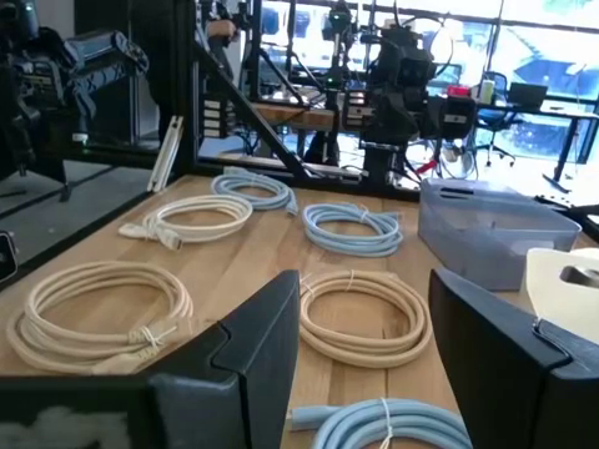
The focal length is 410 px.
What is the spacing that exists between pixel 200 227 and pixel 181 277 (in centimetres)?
9.2

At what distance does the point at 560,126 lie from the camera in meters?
4.030

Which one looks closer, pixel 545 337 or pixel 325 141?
pixel 545 337

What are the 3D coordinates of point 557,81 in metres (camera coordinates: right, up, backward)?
(2.620, 1.455, -3.888)

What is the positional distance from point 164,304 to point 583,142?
4888mm

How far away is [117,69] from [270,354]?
3.277 feet

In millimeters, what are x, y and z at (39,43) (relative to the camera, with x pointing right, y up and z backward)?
(-441, 310, -726)

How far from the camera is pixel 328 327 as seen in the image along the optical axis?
382 millimetres

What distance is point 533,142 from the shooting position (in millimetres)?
4134

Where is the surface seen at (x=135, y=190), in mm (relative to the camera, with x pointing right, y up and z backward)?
(-277, 58, -716)

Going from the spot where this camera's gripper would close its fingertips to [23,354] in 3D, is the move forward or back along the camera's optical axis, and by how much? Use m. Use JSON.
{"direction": "forward", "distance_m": 0.211}

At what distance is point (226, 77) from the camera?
727 millimetres

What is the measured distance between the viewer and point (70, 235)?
52.8 cm

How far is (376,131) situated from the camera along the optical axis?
57.8cm

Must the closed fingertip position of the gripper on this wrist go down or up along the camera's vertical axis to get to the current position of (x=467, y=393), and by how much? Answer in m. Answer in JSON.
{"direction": "down", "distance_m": 0.020}

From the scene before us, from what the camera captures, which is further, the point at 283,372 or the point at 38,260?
the point at 38,260

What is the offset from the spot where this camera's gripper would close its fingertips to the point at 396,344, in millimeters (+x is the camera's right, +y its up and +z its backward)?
(64, -86, -238)

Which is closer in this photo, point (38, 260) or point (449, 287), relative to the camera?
point (449, 287)

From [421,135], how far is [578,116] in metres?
4.398

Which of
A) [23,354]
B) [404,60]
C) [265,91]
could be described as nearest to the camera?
[23,354]

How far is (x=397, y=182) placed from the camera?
30.09 inches

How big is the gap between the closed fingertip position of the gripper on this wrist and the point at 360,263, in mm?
400

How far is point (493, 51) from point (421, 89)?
161.20 inches

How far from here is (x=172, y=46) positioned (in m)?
0.697

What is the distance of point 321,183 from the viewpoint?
76.3 cm

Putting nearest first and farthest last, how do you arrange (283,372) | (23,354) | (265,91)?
1. (283,372)
2. (23,354)
3. (265,91)

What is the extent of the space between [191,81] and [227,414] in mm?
746
